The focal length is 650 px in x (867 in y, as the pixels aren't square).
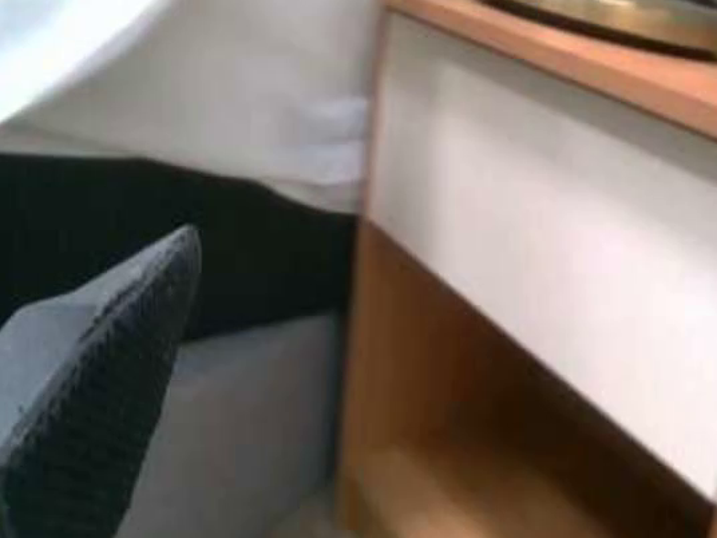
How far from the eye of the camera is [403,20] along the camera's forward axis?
556 millimetres

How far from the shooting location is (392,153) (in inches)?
23.29

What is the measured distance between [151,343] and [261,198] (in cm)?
49.9

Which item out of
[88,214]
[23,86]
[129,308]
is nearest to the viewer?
[129,308]

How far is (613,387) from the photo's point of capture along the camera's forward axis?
17.12 inches

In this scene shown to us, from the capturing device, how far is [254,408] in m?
0.681

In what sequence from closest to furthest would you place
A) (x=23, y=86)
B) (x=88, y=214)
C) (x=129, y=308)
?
(x=129, y=308)
(x=23, y=86)
(x=88, y=214)

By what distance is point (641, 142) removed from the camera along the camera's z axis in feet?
1.289

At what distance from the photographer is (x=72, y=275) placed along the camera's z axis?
0.521m

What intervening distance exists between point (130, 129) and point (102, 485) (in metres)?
0.429

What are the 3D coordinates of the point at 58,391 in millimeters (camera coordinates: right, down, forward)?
(-37, 11, 85)

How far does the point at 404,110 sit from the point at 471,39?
0.101 metres

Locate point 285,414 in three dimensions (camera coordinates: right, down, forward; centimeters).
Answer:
(-7.8, 11.7, 71.8)

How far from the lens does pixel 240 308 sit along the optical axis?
2.105 feet

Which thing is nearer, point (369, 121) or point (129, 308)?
point (129, 308)

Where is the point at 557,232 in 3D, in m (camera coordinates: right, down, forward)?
(0.143, -0.020, 0.456)

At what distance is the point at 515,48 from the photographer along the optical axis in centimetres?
44.8

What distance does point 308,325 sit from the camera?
70.3 cm

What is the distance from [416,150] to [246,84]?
0.485 ft

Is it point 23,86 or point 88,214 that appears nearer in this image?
point 23,86

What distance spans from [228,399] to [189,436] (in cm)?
4.4

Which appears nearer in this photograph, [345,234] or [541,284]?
[541,284]

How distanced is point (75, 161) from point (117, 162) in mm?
29
